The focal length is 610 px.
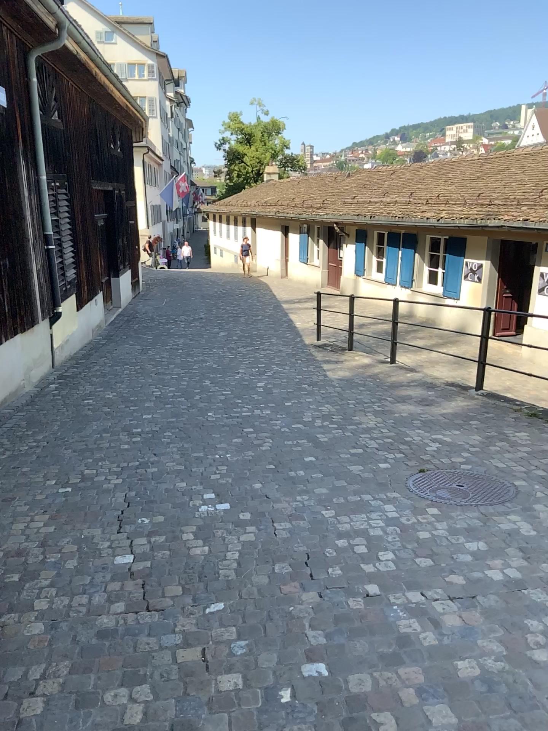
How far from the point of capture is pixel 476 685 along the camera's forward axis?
2.23 m

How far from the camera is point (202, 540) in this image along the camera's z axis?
3.48 m

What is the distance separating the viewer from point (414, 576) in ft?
9.84

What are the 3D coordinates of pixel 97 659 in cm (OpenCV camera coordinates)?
(-72, 119, 245)

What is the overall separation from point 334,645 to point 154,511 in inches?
69.0

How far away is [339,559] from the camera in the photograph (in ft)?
10.5

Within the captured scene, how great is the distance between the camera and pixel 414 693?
7.19ft

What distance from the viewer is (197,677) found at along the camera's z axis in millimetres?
2328

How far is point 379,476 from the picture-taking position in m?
4.39

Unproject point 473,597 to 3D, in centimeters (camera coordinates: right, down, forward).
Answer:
(91, 107, 280)

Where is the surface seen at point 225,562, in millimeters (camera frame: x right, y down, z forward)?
(-262, 1049, 3211)

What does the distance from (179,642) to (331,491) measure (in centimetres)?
180

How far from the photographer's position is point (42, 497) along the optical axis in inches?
165

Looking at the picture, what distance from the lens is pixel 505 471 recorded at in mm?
4395

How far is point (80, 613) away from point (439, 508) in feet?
7.20
